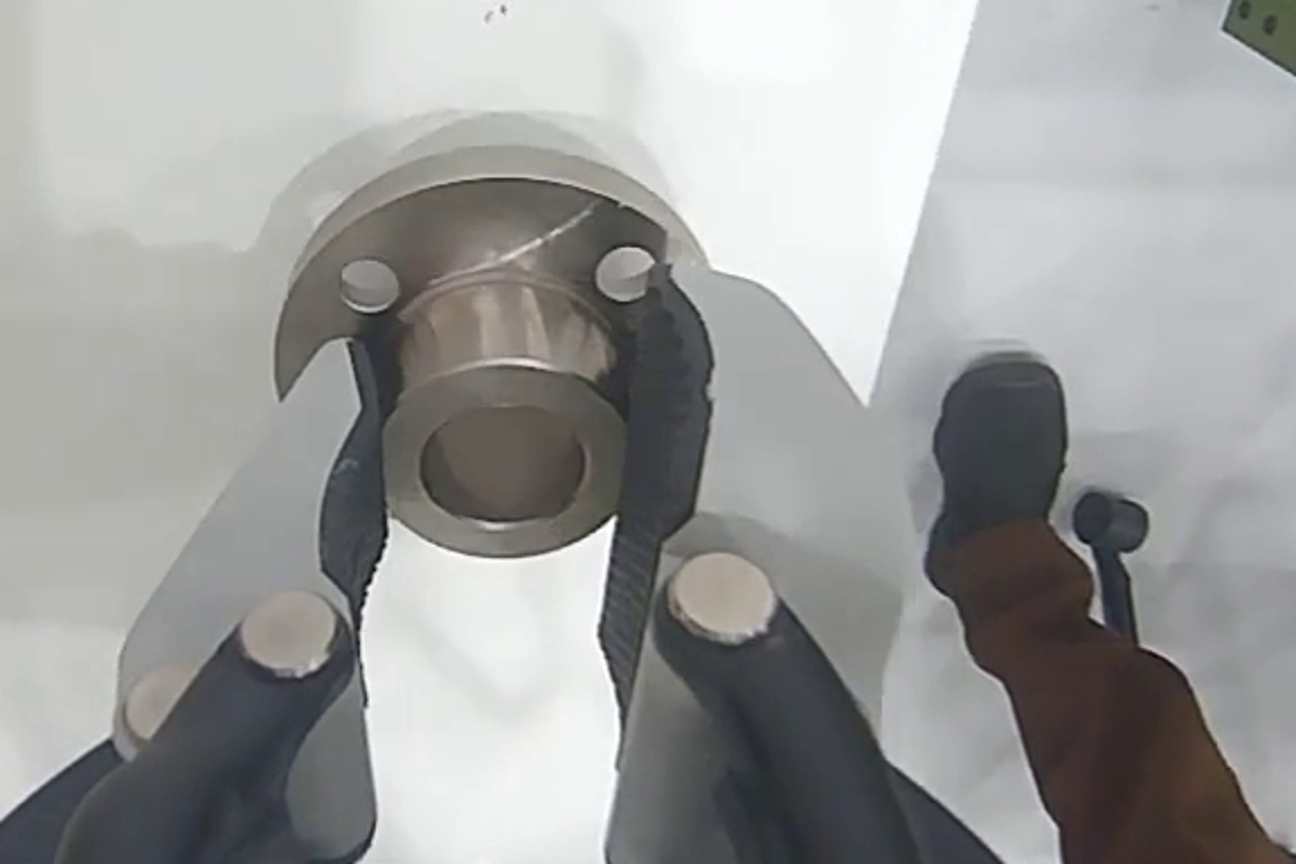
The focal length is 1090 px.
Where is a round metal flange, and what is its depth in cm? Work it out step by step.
Location: (493, 271)
Endpoints: (410, 526), (532, 150)
Size in pixels = sqrt((532 - 410)^2 + (526 - 150)^2) = 395 px
True size: about 4.8 cm
Distance = focal length * true size / size in pixels = 1090 * 4.8 / 395 = 13.2 cm
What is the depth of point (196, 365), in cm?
15.6
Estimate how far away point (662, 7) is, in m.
0.124
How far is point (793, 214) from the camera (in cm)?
13.9
